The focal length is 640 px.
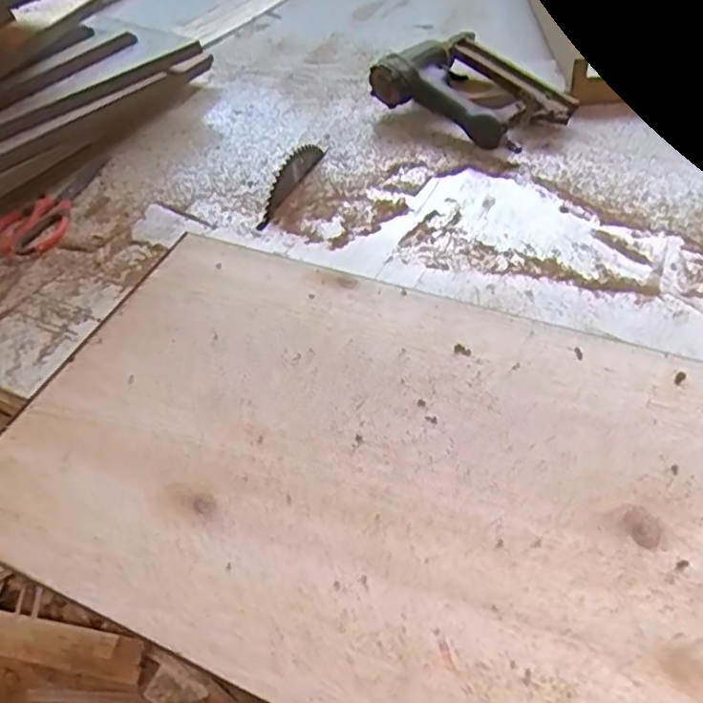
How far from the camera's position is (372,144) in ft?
2.721

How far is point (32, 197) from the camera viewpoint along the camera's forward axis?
778 mm

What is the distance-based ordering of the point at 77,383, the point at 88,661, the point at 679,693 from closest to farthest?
1. the point at 679,693
2. the point at 77,383
3. the point at 88,661

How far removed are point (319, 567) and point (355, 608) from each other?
3.9 centimetres

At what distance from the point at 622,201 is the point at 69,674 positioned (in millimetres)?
1184

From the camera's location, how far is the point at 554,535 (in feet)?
1.472

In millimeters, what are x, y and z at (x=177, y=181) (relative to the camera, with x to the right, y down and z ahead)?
(-217, -212, 800)

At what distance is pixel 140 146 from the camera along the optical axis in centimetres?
85.8

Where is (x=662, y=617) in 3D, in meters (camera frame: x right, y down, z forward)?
(0.196, 0.168, 0.405)

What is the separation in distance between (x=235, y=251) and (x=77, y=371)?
0.196m

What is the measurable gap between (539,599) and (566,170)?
51.5 centimetres

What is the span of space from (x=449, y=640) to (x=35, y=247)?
2.004ft

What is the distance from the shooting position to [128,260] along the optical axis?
0.715 m

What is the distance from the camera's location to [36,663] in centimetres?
116.3

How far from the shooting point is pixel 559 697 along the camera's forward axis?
15.14 inches

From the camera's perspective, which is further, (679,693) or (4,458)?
(4,458)

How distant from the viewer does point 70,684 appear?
1.146 meters

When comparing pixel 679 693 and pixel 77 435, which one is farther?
pixel 77 435

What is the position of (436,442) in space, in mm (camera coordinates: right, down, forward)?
(67, 72, 505)

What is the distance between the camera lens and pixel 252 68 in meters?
0.992

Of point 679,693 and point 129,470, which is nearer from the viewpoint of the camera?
point 679,693

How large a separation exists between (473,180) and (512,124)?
0.329 feet

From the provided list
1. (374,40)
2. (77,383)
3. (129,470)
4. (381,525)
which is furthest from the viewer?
(374,40)
